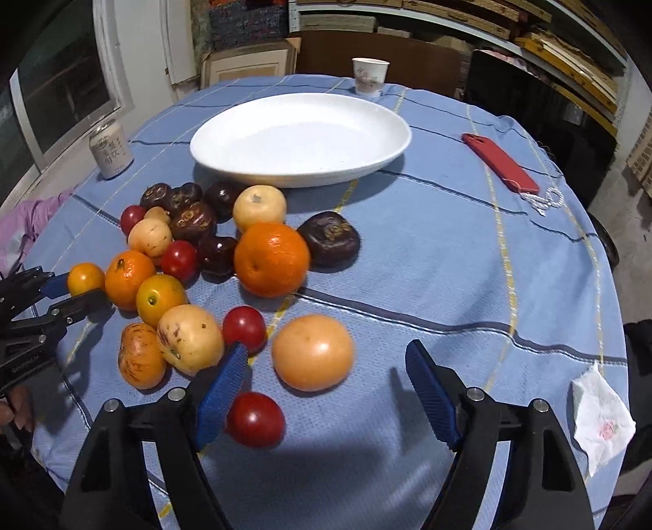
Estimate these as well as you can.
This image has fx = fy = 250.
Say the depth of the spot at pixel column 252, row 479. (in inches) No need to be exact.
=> 4 inches
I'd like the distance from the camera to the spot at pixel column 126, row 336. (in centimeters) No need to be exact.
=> 11 centimeters
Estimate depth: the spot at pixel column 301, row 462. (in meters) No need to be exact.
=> 0.11 meters
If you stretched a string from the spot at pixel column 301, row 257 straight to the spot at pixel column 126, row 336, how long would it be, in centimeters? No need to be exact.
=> 12 centimeters
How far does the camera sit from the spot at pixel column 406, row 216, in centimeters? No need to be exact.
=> 21 centimeters
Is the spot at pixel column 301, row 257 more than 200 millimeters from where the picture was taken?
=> no
